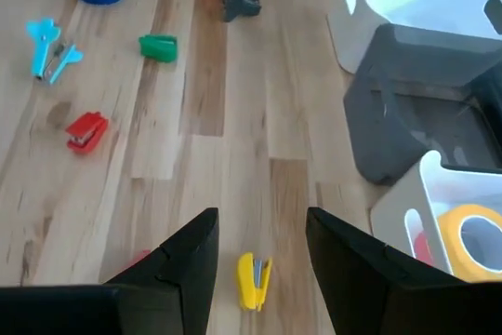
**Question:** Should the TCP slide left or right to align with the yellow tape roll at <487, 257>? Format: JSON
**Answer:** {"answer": "right"}

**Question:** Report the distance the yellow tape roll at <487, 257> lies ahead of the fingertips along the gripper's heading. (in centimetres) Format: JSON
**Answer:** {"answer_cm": 8.9}

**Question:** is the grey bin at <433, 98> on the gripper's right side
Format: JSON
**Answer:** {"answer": true}

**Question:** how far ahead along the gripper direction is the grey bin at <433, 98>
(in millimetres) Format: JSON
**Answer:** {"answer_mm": 269}

